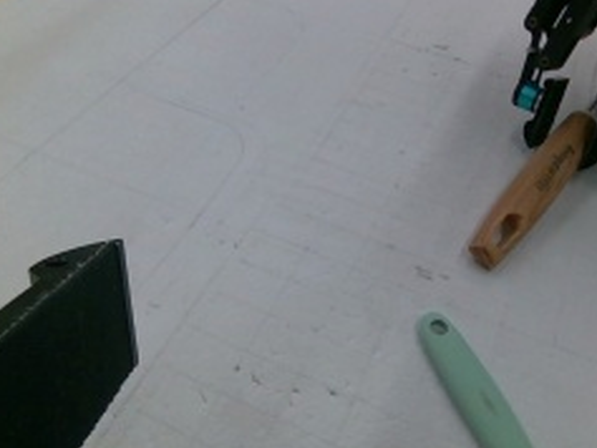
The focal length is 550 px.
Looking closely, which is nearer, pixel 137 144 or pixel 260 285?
pixel 260 285

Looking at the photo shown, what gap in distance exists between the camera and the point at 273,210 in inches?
10.99

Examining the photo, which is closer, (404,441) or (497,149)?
(404,441)

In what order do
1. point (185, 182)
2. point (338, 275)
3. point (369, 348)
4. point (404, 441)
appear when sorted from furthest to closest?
1. point (185, 182)
2. point (338, 275)
3. point (369, 348)
4. point (404, 441)

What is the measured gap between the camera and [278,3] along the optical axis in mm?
415

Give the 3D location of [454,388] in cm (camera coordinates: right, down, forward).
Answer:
(6.2, 6.5, 21.2)

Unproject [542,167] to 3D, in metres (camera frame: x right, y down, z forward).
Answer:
(0.127, -0.030, 0.276)

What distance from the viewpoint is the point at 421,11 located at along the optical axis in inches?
16.40

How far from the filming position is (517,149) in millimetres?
315

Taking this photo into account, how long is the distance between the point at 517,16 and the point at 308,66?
184 millimetres

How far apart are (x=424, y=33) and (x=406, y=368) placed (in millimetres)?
267

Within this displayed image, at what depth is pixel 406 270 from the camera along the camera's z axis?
0.839 ft

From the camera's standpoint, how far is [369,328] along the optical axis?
23.5 centimetres

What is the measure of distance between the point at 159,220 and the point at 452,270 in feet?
0.470

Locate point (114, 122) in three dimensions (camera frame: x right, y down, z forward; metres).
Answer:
(-0.104, -0.058, 0.320)

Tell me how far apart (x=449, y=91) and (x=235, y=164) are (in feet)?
0.494

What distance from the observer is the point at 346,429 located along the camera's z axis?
0.206 m

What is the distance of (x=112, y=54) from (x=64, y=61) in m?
0.029

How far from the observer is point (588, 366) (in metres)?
0.224

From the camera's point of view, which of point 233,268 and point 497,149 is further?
point 497,149

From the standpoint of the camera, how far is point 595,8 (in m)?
0.279

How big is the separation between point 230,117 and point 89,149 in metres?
0.079

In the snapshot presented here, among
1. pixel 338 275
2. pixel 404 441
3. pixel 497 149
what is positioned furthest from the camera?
pixel 497 149
